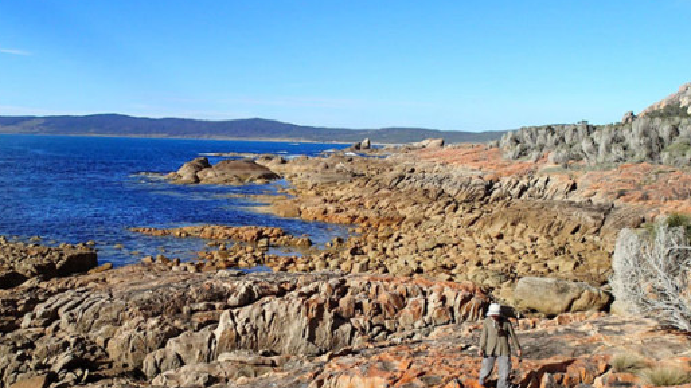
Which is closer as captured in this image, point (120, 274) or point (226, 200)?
point (120, 274)

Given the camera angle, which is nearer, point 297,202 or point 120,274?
point 120,274

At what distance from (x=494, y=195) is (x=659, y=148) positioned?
40.7 ft

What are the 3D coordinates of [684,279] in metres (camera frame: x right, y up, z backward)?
(9.36, -2.39, -15.13)

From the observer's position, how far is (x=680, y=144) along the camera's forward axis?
37.5 meters

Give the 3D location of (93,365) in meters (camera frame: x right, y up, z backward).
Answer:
(-5.65, -3.86, -11.62)

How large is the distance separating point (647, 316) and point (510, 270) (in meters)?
11.9

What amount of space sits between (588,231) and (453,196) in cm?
1254

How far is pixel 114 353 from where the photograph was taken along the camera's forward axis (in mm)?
12004

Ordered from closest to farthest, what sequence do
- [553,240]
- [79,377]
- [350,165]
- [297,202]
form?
1. [79,377]
2. [553,240]
3. [297,202]
4. [350,165]

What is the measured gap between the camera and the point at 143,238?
3002 cm

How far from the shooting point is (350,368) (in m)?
8.71

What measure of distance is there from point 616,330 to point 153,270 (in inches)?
574

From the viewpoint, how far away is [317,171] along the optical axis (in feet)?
198

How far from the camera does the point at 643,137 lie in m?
40.5

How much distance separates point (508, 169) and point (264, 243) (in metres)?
23.5

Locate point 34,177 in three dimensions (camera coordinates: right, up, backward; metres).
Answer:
(-36.21, 1.87, -60.73)

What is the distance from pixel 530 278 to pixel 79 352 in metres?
13.2

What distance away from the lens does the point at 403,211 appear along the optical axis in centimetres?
3789

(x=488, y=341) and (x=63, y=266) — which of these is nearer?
(x=488, y=341)

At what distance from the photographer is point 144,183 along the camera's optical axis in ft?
195

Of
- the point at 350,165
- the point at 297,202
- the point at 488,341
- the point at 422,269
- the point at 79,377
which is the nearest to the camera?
the point at 488,341

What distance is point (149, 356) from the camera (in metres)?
11.7
